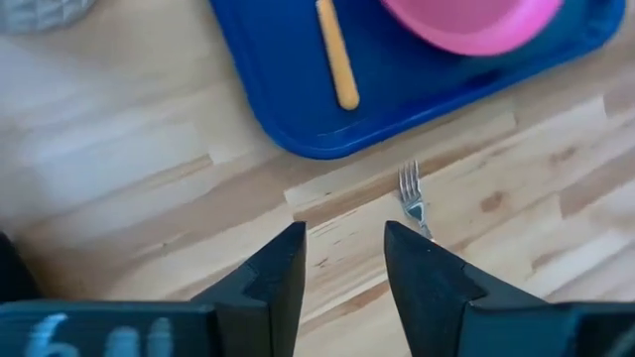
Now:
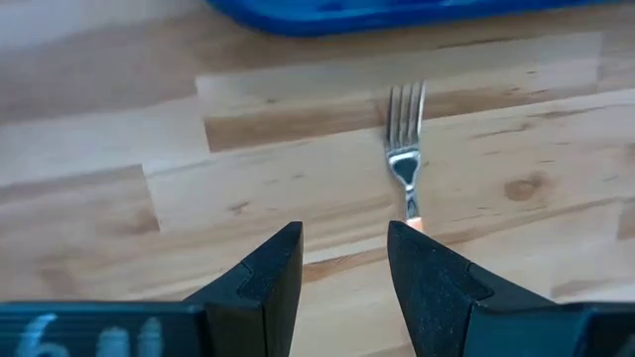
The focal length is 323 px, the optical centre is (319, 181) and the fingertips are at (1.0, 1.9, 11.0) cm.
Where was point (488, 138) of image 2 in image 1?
[461, 178]
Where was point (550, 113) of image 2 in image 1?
[494, 152]
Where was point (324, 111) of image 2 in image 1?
[361, 190]
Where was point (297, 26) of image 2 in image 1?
[335, 152]
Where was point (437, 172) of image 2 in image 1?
[436, 207]
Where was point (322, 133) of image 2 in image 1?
[362, 203]
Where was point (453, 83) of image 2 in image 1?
[431, 152]
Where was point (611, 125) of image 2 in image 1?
[534, 148]
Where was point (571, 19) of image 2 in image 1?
[492, 95]
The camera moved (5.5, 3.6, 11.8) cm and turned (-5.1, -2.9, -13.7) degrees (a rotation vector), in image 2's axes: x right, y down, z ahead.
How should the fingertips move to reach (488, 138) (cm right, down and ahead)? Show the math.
In image 1: (461, 178)
Lens distortion: small
With the camera's turn undone = (461, 178) rotated by (5.1, 2.9, 13.7) degrees = (481, 186)
Parallax in y = 186 - 138 = 48 px
Pixels from centre = 186 - 181 = 5 px
Depth = (focal length * move down - pixels from centre * move ahead) / parallax = (323 * 3.6 - 5 * 11.8) / 48 = (1162.8 - 59) / 48 = 1103.8 / 48 = 23.0 cm
Right of the camera = (x - centre x) * depth / focal length = (488 - 319) * 23.0 / 323 = 12.0 cm
Down from the camera = (y - centre y) * depth / focal length = (138 - 181) * 23.0 / 323 = -3.1 cm
From the fingertips = (right, down, depth) - fingertips = (12.0, -3.1, 23.0) - (1.0, 1.9, 11.0) = (11.0, -5.0, 12.0) cm
Would closing now pinch that exact spot? no
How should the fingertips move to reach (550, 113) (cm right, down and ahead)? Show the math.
In image 1: (494, 152)
Lens distortion: small
With the camera's turn undone = (494, 152) rotated by (5.1, 2.9, 13.7) degrees = (522, 168)
Parallax in y = 168 - 113 = 55 px
Pixels from centre = 168 - 181 = -13 px
Depth = (focal length * move down - pixels from centre * move ahead) / parallax = (323 * 3.6 - (-13) * 11.8) / 55 = (1162.8 - (-153.4)) / 55 = 1316.2 / 55 = 23.9 cm
Right of the camera ≈ 17.3 cm
Down from the camera ≈ -5.1 cm
From the fingertips = (right, down, depth) - fingertips = (17.3, -5.1, 23.9) - (1.0, 1.9, 11.0) = (16.3, -7.0, 12.9) cm
Would closing now pinch that exact spot? no
